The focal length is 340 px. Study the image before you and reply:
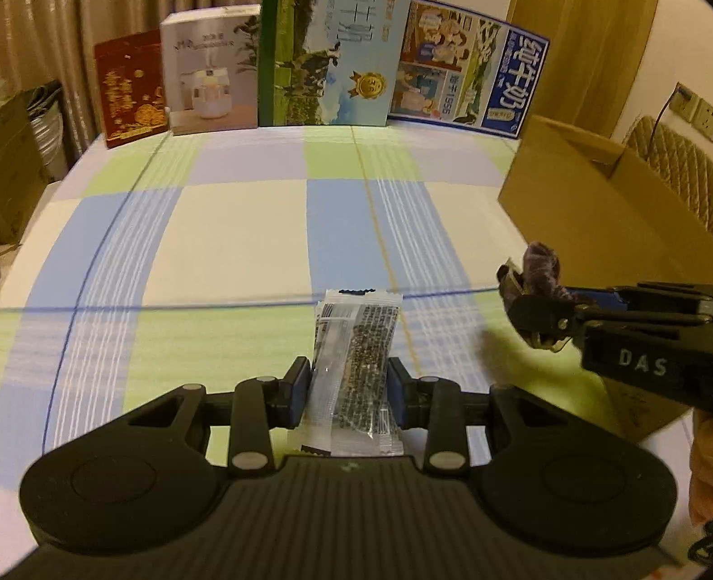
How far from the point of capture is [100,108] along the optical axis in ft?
1.073

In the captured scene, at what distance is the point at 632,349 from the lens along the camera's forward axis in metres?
0.097

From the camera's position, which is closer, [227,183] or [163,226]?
[163,226]

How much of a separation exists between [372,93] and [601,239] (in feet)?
1.241

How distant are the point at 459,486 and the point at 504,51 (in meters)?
0.624

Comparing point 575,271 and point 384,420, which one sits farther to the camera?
point 575,271

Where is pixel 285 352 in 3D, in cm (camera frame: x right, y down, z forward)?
(-5.1, 4.5, 23.8)

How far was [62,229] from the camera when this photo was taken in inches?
10.80

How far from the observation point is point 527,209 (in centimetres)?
35.0

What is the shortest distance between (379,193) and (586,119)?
74.9 centimetres

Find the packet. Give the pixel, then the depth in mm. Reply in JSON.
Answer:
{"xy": [353, 371], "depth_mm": 149}

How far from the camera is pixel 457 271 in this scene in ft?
1.030

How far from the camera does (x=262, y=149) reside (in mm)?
409

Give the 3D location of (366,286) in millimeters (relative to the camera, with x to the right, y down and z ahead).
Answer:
(9, -3, 287)

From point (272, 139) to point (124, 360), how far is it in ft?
1.148

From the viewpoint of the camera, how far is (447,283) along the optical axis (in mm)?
302

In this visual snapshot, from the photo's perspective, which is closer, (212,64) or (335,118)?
(212,64)

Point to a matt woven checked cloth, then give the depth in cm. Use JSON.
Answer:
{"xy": [241, 239], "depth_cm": 30.2}

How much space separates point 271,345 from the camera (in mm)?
240

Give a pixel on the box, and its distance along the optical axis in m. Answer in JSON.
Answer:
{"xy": [601, 213], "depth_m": 0.238}
